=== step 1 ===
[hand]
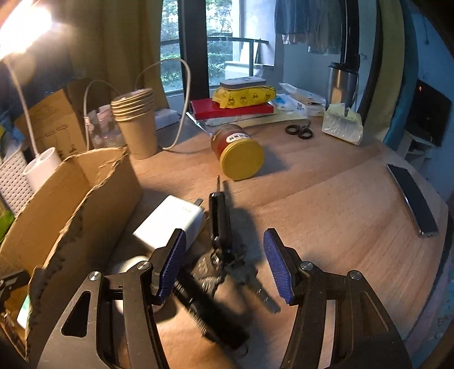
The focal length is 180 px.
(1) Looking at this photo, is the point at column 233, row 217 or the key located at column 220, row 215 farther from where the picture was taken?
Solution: point at column 233, row 217
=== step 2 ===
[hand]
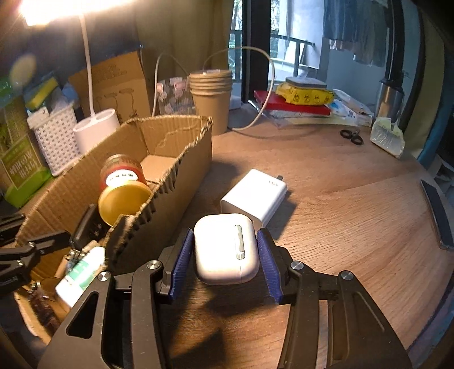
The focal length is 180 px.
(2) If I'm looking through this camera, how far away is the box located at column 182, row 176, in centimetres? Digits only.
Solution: 14.3
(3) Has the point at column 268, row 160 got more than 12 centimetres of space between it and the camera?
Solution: yes
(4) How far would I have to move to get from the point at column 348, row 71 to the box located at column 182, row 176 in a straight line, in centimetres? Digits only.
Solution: 250.7
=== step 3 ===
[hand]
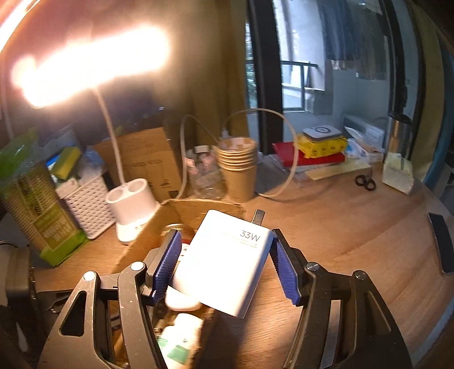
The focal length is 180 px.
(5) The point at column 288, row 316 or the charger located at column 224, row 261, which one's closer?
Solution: charger located at column 224, row 261
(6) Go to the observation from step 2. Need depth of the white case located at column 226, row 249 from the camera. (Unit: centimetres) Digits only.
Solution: 10.5
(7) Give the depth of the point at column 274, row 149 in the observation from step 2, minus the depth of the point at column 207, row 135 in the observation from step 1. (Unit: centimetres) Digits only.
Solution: -6.1
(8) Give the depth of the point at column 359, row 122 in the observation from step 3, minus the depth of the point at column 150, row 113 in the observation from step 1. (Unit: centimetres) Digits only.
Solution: 126.4
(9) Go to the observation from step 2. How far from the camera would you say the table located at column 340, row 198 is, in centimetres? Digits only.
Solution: 18.8
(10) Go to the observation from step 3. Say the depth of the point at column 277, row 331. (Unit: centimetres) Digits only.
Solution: 14.4
